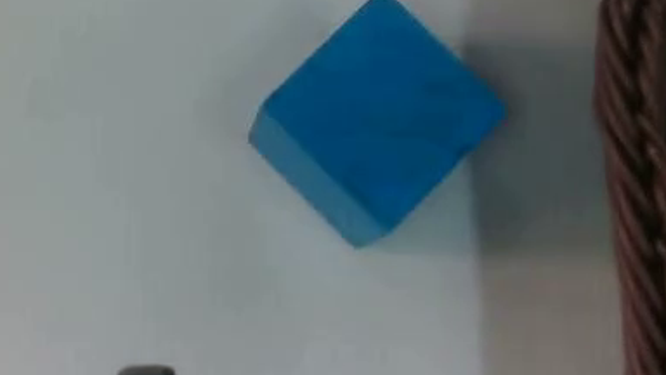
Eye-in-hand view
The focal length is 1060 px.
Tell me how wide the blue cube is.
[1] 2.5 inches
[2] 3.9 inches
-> 1
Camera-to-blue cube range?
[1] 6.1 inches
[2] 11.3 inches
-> 2
